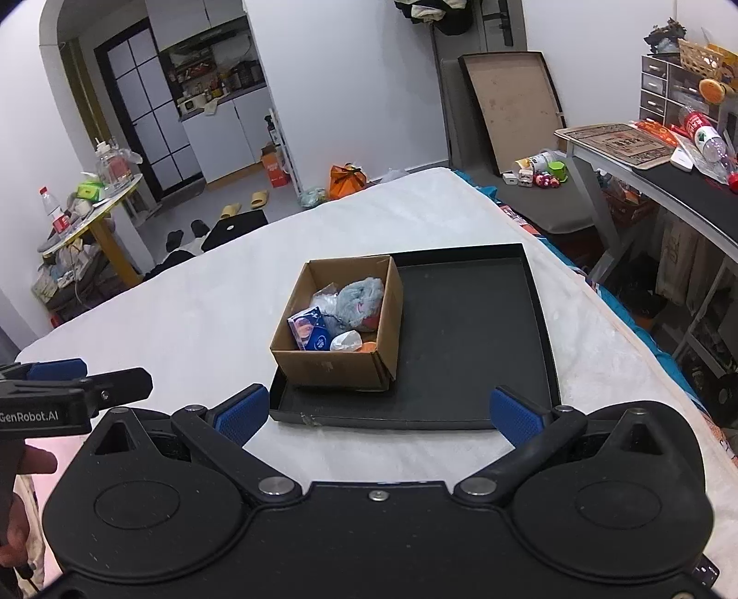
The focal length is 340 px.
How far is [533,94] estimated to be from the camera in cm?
90.8

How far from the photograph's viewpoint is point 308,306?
1.813 ft

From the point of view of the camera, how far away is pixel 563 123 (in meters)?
0.948

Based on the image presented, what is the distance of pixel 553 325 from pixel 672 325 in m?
0.531

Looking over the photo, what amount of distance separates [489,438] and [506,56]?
1.110m

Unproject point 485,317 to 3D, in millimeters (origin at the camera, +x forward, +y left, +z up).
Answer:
(534, -172, -22)

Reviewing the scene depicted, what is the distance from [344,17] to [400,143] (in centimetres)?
79.0

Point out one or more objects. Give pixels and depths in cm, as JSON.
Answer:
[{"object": "shallow black tray", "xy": [471, 332], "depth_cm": 51.9}, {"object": "yellow-legged table", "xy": [92, 212], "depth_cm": 91.2}, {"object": "white bed cover", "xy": [185, 314], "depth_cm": 72.0}, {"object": "blue tissue pack", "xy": [308, 331], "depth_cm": 48.8}, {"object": "grey-blue plush toy", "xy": [360, 300], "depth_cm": 52.4}, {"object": "brown cardboard box", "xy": [330, 367], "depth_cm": 43.2}]

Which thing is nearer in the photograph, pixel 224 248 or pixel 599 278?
pixel 599 278

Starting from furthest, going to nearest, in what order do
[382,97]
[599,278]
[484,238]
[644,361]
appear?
[382,97], [599,278], [484,238], [644,361]

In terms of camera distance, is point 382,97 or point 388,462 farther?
point 382,97

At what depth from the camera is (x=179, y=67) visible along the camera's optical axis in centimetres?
218.7

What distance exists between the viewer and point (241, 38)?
2.242m

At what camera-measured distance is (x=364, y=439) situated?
0.435m

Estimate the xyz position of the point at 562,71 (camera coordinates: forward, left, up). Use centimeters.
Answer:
(81.7, -60.6, 76.6)

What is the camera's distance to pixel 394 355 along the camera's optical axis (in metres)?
0.476

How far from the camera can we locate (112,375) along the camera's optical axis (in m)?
0.135

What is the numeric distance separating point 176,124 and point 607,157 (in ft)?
11.438
